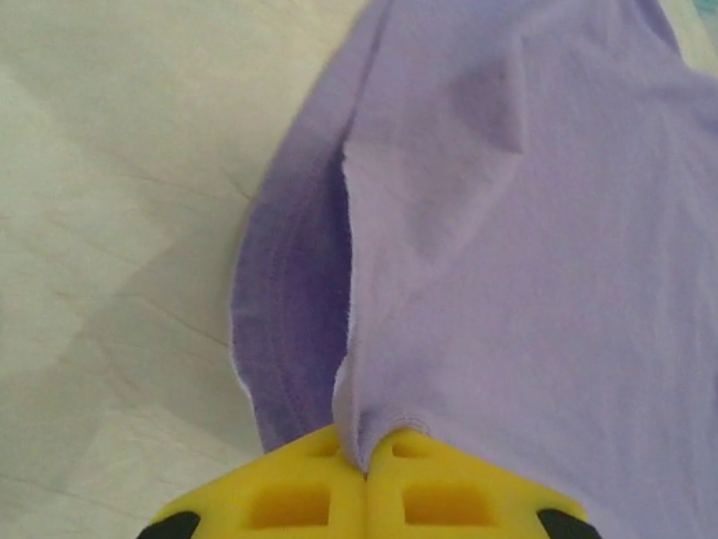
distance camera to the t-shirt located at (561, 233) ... 12.6 inches
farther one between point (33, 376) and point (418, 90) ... point (418, 90)
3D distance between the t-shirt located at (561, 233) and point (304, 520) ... 11.1 inches
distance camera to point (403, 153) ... 9.8 inches
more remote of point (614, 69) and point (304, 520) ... point (614, 69)
